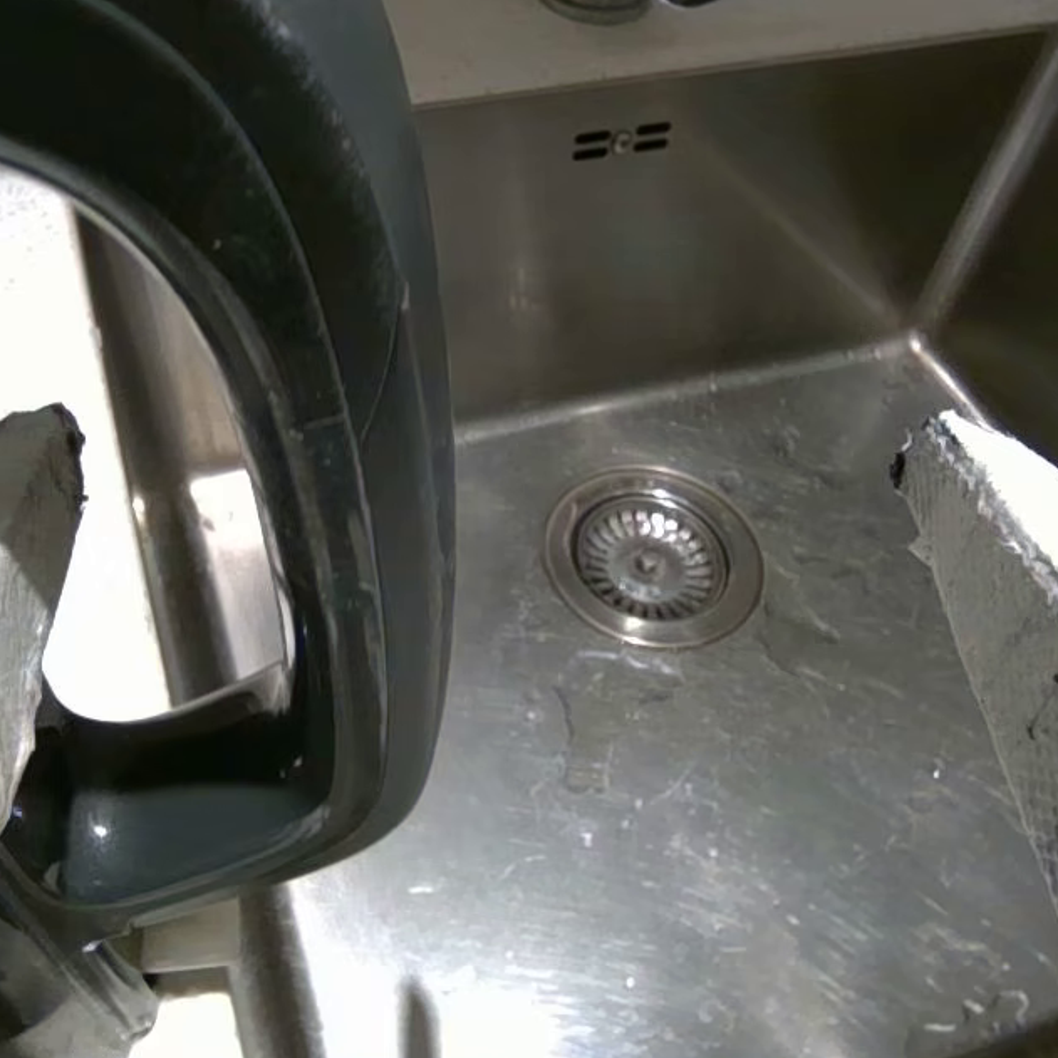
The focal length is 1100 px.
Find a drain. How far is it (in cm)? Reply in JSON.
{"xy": [654, 560], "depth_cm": 59.2}
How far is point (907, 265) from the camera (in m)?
0.64
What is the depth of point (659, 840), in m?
0.50
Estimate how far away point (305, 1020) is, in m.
0.45
